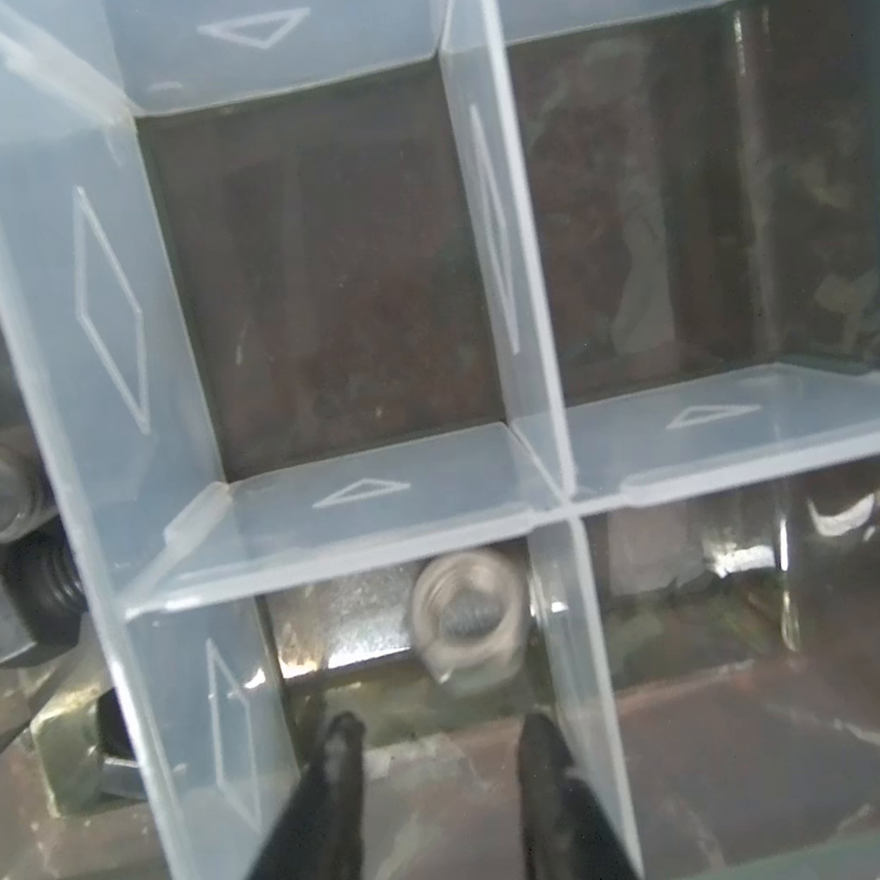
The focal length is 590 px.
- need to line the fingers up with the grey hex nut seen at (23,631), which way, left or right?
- Pretty sure it's left.
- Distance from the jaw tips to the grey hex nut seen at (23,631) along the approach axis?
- 17 mm forward.
